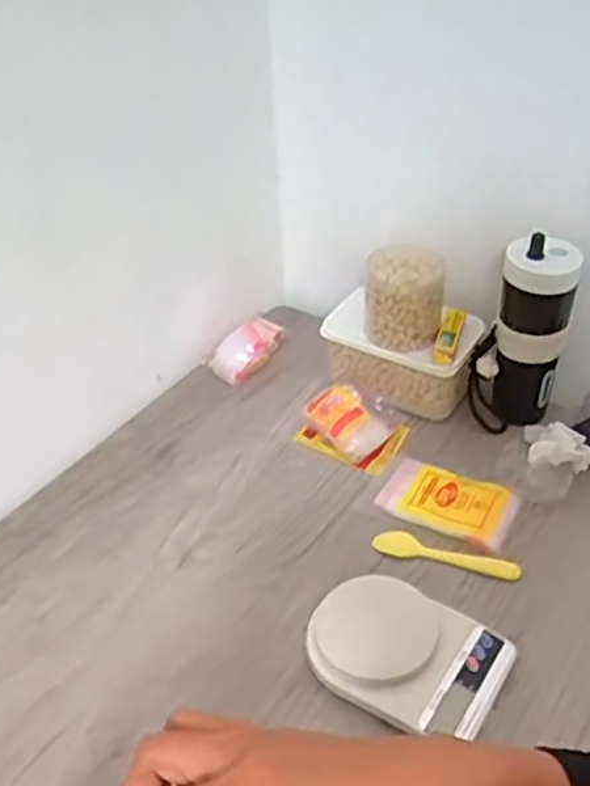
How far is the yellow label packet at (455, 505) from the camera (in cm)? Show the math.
Opposite edges: (386, 480), (511, 524)
Real span parallel to the image plane ≈ 15.0 cm
Span in the image = √((511 − 386)² + (524 − 480)²) = 133 px
Focal length ≈ 840 px
Distance from the camera = focal length × real span / span in the image = 840 × 15.0 / 133 = 94.7 cm
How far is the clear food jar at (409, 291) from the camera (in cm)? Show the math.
Opposite edges: (404, 243), (404, 352)
Real span parallel to the image plane ≈ 13.4 cm
Span in the image = 352 − 243 = 109 px
Distance from the camera = focal length × real span / span in the image = 840 × 13.4 / 109 = 103.3 cm
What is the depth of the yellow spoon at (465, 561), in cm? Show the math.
Opposite edges: (372, 539), (522, 570)
Real span parallel to the image plane ≈ 16.4 cm
Span in the image = √((522 − 372)² + (570 − 539)²) = 153 px
Distance from the camera = focal length × real span / span in the image = 840 × 16.4 / 153 = 90.0 cm
